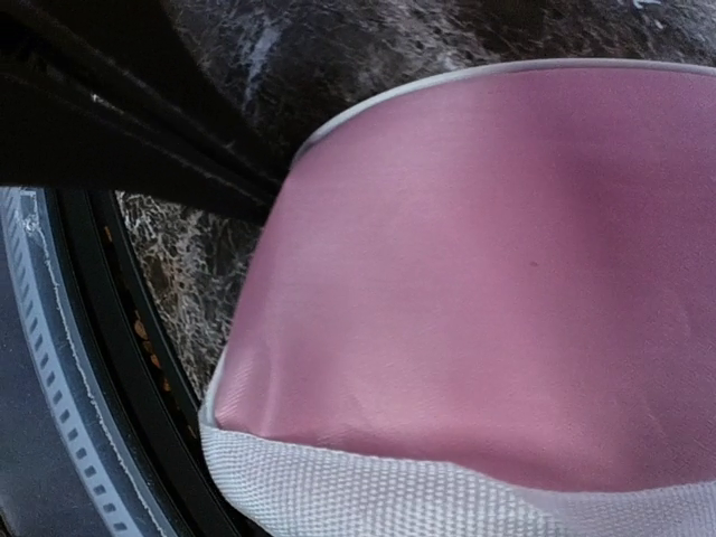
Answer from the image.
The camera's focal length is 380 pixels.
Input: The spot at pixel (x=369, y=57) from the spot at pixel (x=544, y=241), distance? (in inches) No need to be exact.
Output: 3
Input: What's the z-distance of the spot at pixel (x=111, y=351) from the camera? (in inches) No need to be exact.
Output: 5
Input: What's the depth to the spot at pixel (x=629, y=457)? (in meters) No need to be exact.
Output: 0.05
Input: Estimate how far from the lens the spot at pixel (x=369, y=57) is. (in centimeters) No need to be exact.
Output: 9
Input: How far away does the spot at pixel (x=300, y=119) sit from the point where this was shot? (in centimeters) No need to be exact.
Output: 10
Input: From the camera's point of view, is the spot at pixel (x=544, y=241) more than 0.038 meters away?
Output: yes
